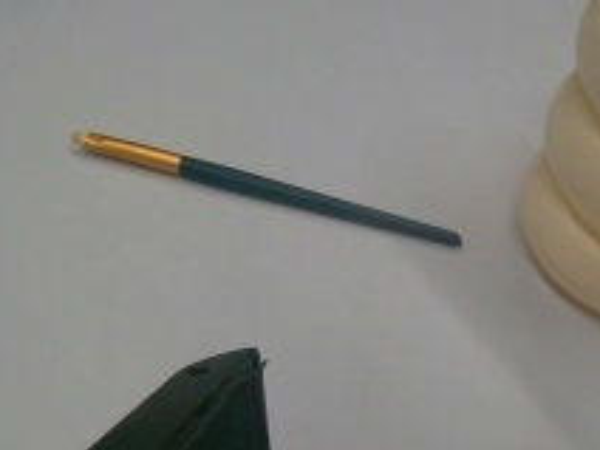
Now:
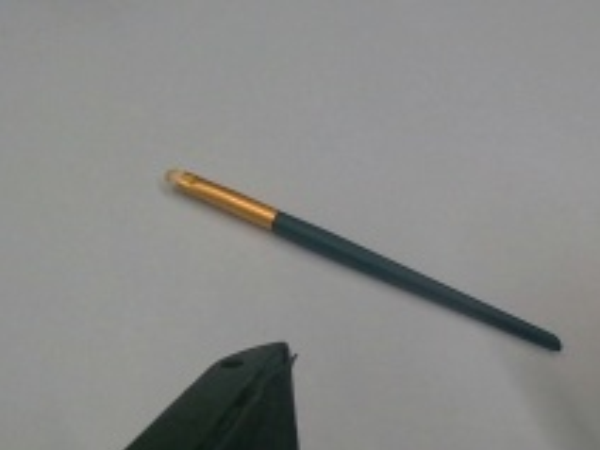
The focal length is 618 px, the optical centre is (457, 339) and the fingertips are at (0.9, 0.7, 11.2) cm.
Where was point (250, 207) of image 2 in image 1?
[156, 156]
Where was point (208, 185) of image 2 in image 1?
[114, 141]
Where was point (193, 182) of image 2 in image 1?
[100, 140]
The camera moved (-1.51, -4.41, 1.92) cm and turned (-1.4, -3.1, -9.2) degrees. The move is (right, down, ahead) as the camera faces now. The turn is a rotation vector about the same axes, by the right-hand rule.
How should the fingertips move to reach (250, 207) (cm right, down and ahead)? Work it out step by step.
Same point in image 1: (156, 156)
Lens distortion: small
Corrected for the turn = (156, 156) rotated by (1.4, 3.1, 9.2) degrees = (227, 101)
Disparity in y = 101 - 207 = -106 px
Pixels from centre = 101 - 339 = -238 px
Depth = (focal length * move down - pixels from centre * move ahead) / disparity = (618 * (-4.41) - (-238) * 1.92) / (-106) = (-2725.38 - (-456.96)) / (-106) = -2268.42 / (-106) = 21.4 cm
Right of the camera = (x - centre x) * depth / focal length = (250 - 457) * 21.4 / 618 = -7.2 cm
Down from the camera = (y - centre y) * depth / focal length = (207 - 339) * 21.4 / 618 = -4.6 cm
From the fingertips = (right, down, depth) - fingertips = (-7.2, -4.6, 21.4) - (0.9, 0.7, 11.2) = (-8.1, -5.3, 10.2) cm
Would closing now pinch that exact spot? no
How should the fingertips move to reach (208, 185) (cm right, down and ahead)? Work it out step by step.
Same point in image 1: (114, 141)
Lens distortion: small
Corrected for the turn = (114, 141) rotated by (1.4, 3.1, 9.2) degrees = (190, 81)
Disparity in y = 81 - 185 = -104 px
Pixels from centre = 81 - 339 = -258 px
Depth = (focal length * move down - pixels from centre * move ahead) / disparity = (618 * (-4.41) - (-258) * 1.92) / (-104) = (-2725.38 - (-495.36)) / (-104) = -2230.02 / (-104) = 21.4 cm
Right of the camera = (x - centre x) * depth / focal length = (208 - 457) * 21.4 / 618 = -8.6 cm
Down from the camera = (y - centre y) * depth / focal length = (185 - 339) * 21.4 / 618 = -5.3 cm
From the fingertips = (right, down, depth) - fingertips = (-8.6, -5.3, 21.4) - (0.9, 0.7, 11.2) = (-9.5, -6.0, 10.2) cm
Would closing now pinch that exact spot? no
